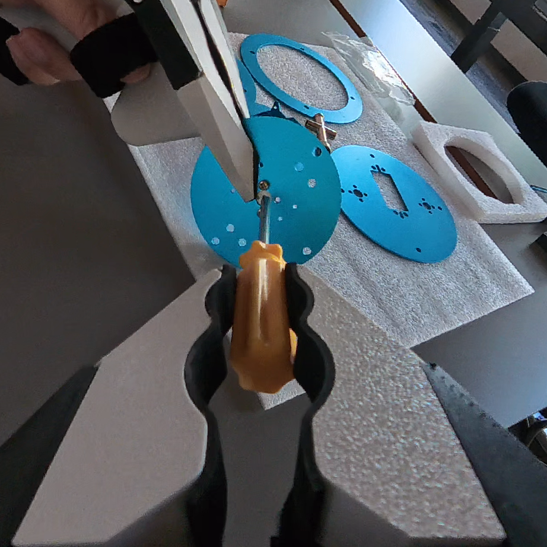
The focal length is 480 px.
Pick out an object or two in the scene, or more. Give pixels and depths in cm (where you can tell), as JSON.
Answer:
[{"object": "yellow-handled screwdriver", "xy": [260, 326], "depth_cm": 11.8}, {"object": "blue ring", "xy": [299, 83]}]

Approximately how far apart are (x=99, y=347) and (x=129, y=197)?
96 mm

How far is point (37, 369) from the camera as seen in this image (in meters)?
0.188

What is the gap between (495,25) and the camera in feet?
5.424

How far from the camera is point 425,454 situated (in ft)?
0.243

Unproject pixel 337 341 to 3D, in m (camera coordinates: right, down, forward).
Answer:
(0.013, 0.015, 0.100)

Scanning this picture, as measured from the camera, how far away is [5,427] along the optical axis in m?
0.170

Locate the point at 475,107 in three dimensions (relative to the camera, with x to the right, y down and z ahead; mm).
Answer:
(245, -195, 605)

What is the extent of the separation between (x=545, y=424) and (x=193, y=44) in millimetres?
464

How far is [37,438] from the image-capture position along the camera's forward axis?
0.251ft

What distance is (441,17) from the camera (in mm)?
3398

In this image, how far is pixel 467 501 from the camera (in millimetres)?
66

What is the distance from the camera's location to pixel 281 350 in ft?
0.374
